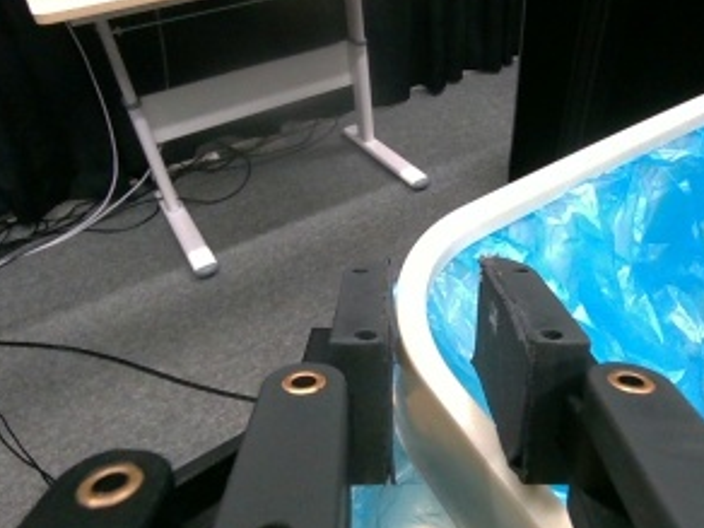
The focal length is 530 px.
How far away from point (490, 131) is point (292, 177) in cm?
78.0

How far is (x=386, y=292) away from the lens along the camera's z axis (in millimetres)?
92

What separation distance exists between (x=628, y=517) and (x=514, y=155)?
1.586 meters

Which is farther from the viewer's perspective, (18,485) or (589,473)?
(18,485)

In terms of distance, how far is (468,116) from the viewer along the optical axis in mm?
2100

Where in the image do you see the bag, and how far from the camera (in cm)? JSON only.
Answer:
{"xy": [695, 259], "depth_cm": 18.2}

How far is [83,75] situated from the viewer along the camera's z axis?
63.75 inches

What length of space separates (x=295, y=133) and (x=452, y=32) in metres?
0.799

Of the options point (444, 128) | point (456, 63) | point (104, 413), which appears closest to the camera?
point (104, 413)

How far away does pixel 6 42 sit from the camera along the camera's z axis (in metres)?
1.524

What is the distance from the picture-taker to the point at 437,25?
212.1cm

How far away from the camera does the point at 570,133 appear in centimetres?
135.6

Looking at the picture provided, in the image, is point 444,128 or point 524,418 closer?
point 524,418

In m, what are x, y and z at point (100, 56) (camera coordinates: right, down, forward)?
(-0.738, -0.609, 1.591)

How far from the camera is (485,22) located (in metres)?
2.287

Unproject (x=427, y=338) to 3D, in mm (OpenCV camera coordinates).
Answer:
(13, 13, 90)

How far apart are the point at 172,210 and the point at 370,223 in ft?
2.084

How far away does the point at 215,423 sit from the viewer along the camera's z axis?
1157 mm
